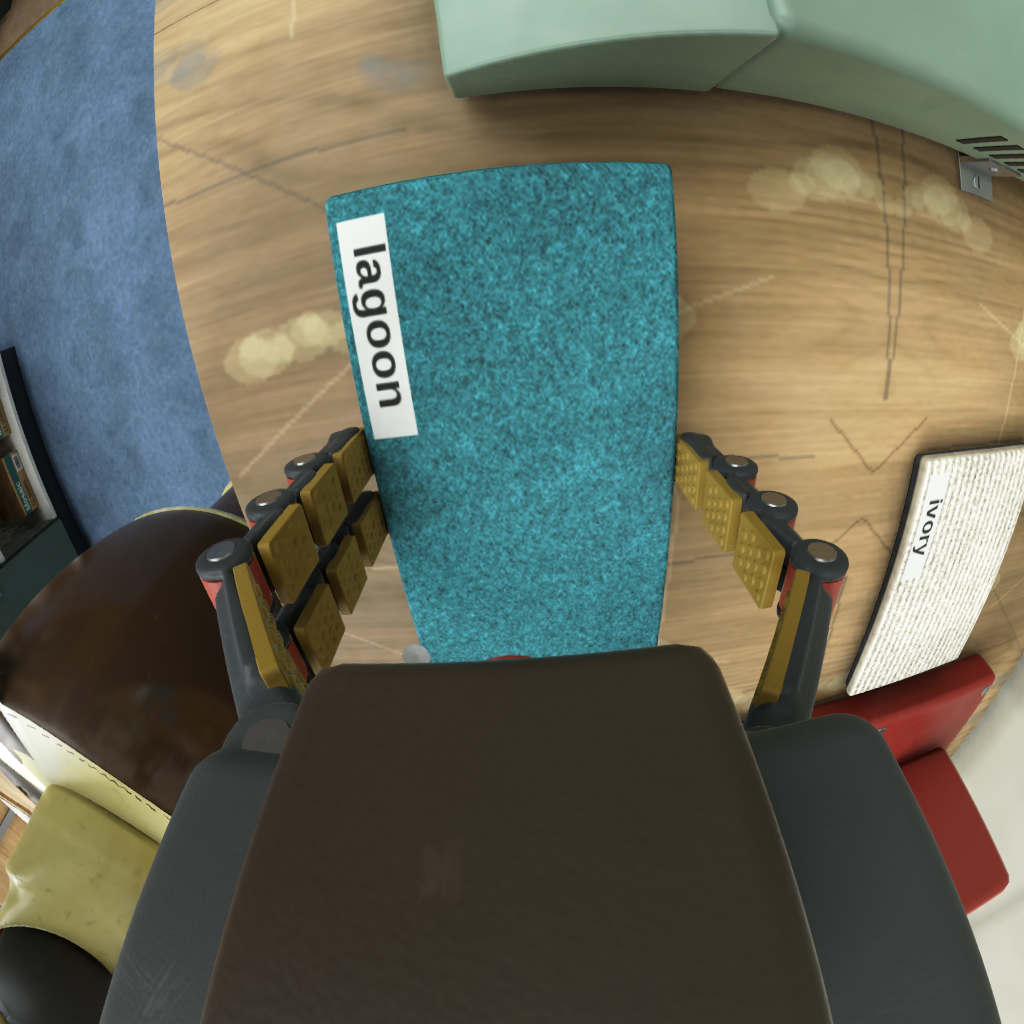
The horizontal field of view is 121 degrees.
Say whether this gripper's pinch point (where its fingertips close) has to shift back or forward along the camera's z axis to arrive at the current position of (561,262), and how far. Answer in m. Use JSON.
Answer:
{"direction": "back", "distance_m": 0.034}

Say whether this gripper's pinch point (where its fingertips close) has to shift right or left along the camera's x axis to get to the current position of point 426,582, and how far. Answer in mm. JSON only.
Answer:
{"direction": "left", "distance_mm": 39}

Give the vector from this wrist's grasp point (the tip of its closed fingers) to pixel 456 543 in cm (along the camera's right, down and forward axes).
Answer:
(-2.6, 2.4, 1.7)

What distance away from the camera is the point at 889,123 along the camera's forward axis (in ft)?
0.393

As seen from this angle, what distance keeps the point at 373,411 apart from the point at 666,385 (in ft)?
0.326

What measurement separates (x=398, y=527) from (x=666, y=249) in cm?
13.7

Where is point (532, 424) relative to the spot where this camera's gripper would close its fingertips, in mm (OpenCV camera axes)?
(2, -18, -7)

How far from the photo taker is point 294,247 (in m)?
0.179

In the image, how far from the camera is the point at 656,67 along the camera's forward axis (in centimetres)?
11.5

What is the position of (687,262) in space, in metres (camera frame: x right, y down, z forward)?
(0.075, -0.107, 0.180)

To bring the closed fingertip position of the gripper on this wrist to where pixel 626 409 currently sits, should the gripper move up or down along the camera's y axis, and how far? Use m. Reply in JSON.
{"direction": "up", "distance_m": 0.023}

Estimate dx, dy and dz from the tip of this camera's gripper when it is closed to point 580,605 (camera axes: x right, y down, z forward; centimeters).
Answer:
(2.4, 5.1, 3.2)

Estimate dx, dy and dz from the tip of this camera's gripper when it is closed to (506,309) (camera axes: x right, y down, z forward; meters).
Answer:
(-0.006, -0.051, -0.026)

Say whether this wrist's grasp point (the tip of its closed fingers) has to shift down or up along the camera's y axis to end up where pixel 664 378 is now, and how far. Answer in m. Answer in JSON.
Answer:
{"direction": "up", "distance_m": 0.033}

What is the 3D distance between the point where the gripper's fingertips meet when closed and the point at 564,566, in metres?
0.043

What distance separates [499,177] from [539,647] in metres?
0.185

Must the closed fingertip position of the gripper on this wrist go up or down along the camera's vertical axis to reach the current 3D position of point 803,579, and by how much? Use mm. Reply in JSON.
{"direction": "down", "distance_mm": 26}

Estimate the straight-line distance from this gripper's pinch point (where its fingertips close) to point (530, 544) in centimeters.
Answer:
2.9

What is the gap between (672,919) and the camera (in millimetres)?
16

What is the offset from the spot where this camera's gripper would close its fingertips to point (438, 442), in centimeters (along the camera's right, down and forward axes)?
(-3.0, -1.2, -0.3)
